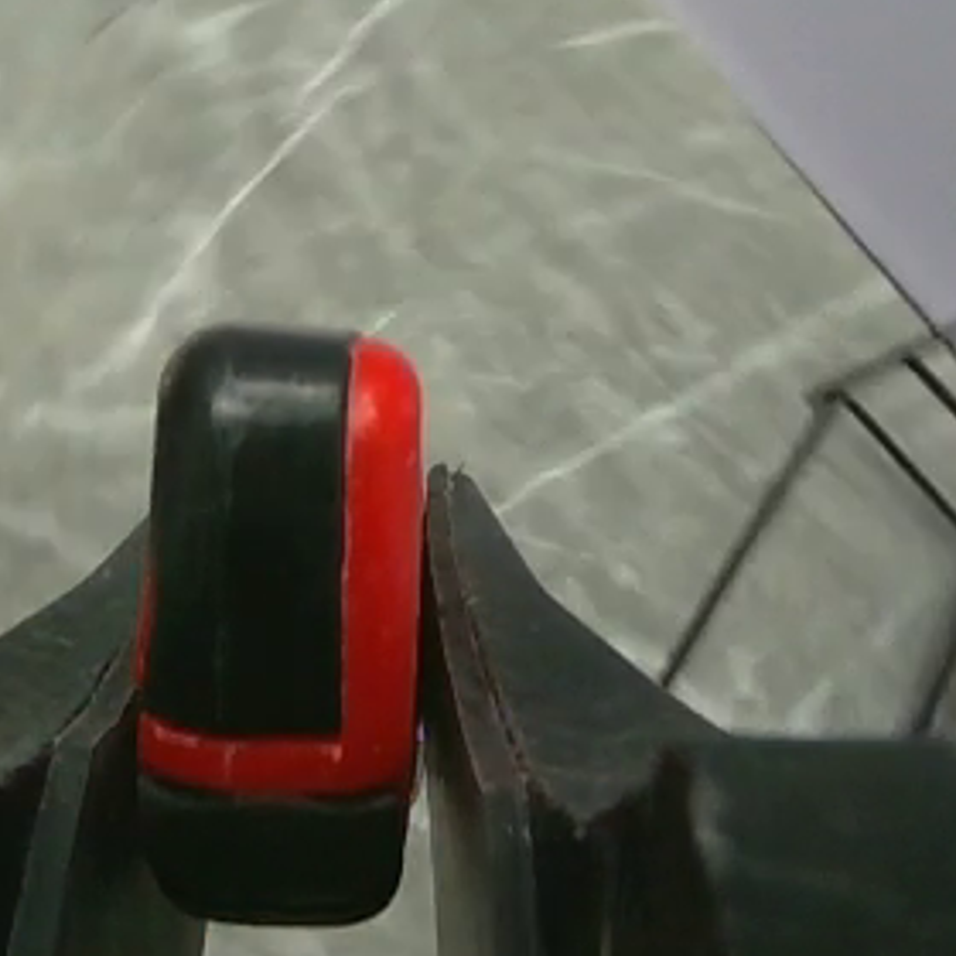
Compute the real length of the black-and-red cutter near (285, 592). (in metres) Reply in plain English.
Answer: At full length, the black-and-red cutter near (285, 592) measures close to 0.043 m.
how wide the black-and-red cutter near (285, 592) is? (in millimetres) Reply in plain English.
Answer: The width across the black-and-red cutter near (285, 592) works out to 20 mm.
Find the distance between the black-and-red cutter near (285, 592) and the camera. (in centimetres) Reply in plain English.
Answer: From the lens, the black-and-red cutter near (285, 592) is about 9.5 cm away.
